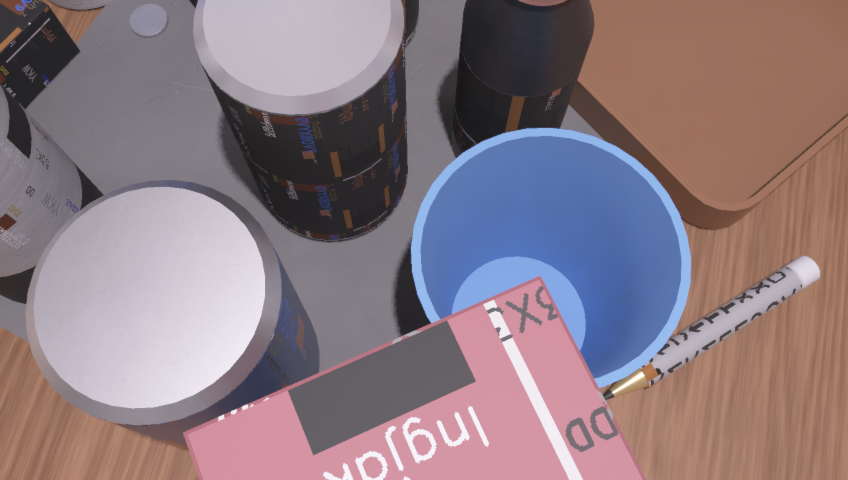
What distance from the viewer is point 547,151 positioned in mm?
284

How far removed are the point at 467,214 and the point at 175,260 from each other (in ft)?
0.36

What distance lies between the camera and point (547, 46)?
0.27 metres

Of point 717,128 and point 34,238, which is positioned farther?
point 717,128

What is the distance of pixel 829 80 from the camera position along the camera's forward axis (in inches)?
15.17

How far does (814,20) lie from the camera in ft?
1.30

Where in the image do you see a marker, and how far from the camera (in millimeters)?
(720, 324), 339 millimeters

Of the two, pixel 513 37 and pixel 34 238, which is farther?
pixel 34 238

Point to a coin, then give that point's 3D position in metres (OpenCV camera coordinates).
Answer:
(148, 20), at (-0.131, -0.105, 0.394)

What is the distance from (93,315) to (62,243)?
0.081ft

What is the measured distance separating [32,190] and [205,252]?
0.09 metres

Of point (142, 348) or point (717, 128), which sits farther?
point (717, 128)

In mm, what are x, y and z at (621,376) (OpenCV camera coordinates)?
(59, 41, 249)

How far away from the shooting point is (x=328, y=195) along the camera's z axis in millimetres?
308

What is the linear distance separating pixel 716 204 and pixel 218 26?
211mm

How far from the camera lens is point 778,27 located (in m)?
0.40

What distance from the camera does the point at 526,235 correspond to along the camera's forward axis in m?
0.34

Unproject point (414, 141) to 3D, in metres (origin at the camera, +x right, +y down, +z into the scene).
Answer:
(-0.004, -0.045, 0.376)

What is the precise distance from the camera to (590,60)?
0.39 m
